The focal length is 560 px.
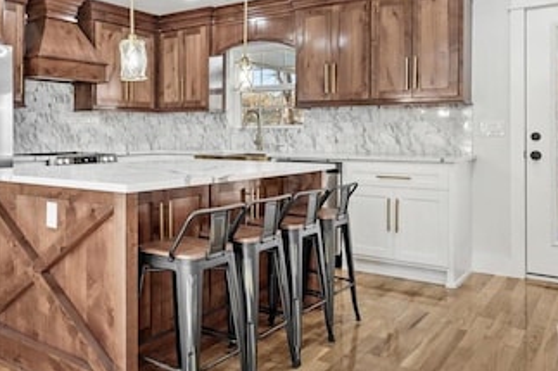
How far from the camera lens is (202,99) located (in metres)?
6.06

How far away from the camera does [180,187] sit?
2.55m

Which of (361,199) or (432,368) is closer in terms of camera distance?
(432,368)

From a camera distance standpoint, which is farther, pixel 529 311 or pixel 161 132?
pixel 161 132

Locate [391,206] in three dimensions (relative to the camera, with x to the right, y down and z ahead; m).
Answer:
(0.87, 0.14, 4.72)

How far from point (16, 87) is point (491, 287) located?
13.9ft

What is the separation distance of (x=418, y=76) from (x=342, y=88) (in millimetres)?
665

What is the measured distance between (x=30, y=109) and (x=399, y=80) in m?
3.51

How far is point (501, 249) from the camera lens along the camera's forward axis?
16.3ft

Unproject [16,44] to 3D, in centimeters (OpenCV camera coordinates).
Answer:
(-238, -128, 465)

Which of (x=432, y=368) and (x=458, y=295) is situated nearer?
(x=432, y=368)

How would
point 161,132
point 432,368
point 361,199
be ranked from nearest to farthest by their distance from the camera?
point 432,368
point 361,199
point 161,132

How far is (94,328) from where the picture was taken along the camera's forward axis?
94.3 inches

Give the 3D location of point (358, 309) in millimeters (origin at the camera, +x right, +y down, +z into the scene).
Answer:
(482, 781, 3847)

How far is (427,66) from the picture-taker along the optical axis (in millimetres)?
4779

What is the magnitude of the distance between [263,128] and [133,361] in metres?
3.99

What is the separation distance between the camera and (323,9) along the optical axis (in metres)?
5.19

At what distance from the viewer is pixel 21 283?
2.66 meters

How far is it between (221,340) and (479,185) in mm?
2823

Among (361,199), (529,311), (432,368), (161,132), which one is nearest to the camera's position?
(432,368)

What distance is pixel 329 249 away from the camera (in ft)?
11.2

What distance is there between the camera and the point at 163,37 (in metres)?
6.27

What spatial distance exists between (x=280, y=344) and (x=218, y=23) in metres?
3.82
